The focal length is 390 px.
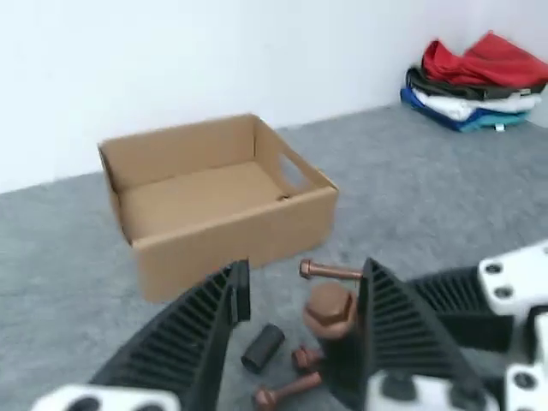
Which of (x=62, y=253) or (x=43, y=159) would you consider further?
(x=43, y=159)

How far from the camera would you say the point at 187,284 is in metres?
0.336

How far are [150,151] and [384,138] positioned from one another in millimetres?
347

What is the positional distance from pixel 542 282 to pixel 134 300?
0.298 metres

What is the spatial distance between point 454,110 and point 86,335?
59.0cm

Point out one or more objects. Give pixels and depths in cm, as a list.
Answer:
- bolt [330,308]: 13.0 cm
- white wall [171,60]: 48.1 cm

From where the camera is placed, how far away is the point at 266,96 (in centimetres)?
57.6

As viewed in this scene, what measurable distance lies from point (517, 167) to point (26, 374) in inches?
23.64

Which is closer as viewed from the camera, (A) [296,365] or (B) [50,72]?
(A) [296,365]

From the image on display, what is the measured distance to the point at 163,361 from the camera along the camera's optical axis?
86 mm

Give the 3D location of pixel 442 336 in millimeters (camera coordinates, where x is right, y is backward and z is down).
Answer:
(38, -87, 30)

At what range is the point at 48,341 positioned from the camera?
298mm

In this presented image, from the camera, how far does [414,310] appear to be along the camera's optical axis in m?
0.096

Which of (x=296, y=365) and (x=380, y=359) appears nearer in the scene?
(x=380, y=359)

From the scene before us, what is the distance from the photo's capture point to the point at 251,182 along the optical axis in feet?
1.574

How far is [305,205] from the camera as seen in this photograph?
0.348 m

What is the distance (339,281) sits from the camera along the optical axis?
35.6cm

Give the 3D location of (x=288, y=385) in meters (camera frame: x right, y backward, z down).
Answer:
(0.011, -0.266, 0.124)
